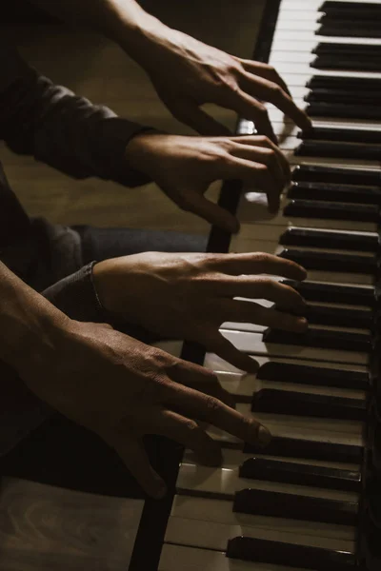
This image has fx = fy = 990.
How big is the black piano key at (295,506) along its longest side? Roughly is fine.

9 centimeters

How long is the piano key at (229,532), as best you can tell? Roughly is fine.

14 centimeters

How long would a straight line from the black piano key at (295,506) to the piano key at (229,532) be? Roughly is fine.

5 centimeters

